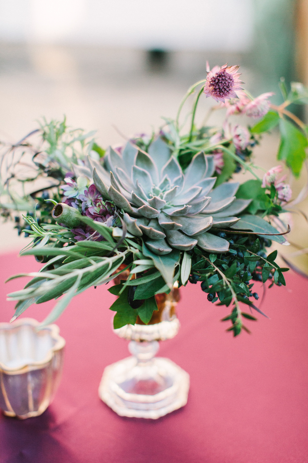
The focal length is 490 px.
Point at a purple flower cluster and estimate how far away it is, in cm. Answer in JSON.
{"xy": [89, 209], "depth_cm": 38.7}
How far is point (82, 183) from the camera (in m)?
0.398
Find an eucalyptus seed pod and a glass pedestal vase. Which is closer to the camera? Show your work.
Eucalyptus seed pod: pixel (66, 215), depth: about 37.9 cm
Glass pedestal vase: pixel (145, 369), depth: about 53.6 cm
Comparison: 37.9 < 53.6
Answer: eucalyptus seed pod
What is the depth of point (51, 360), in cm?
45.5
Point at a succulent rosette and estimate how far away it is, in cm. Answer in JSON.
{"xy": [168, 197], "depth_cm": 42.2}
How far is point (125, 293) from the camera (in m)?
0.405
